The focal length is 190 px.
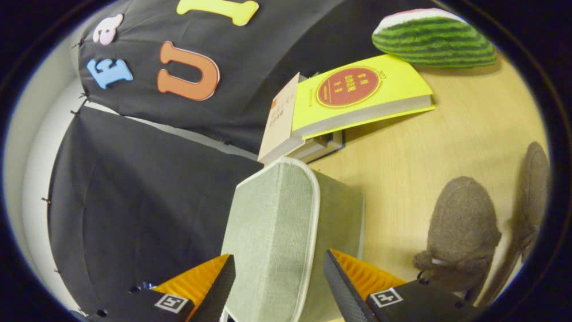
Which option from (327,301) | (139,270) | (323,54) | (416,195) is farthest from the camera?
(139,270)

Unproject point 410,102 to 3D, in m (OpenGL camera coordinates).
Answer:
(0.203, 0.117, -0.244)

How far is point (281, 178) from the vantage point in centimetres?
22.0

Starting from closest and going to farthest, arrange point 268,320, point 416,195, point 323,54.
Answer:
point 268,320
point 416,195
point 323,54

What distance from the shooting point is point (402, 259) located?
18.2 cm

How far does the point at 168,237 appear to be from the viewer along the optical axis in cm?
86.5

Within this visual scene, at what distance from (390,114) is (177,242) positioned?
119.7 cm

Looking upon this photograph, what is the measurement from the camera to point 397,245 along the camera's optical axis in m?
0.20

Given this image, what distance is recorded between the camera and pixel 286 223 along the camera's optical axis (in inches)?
7.75

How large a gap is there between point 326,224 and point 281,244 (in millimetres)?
77

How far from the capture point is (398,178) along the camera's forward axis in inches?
10.25

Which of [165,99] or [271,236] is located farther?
[165,99]

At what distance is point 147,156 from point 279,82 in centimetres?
90.4

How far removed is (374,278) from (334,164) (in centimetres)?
35.0

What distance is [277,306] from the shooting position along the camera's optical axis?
14.4cm

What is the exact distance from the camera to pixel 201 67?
614mm

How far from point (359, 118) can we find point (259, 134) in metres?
0.71

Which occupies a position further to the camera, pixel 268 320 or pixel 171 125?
pixel 171 125

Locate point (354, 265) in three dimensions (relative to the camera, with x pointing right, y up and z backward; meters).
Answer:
(0.047, -0.077, -0.099)

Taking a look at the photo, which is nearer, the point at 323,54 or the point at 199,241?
the point at 323,54

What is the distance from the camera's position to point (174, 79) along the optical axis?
68.0cm

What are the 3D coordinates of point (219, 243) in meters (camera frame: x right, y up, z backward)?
(-0.394, -0.546, -0.952)

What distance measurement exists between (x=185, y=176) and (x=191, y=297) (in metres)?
1.06
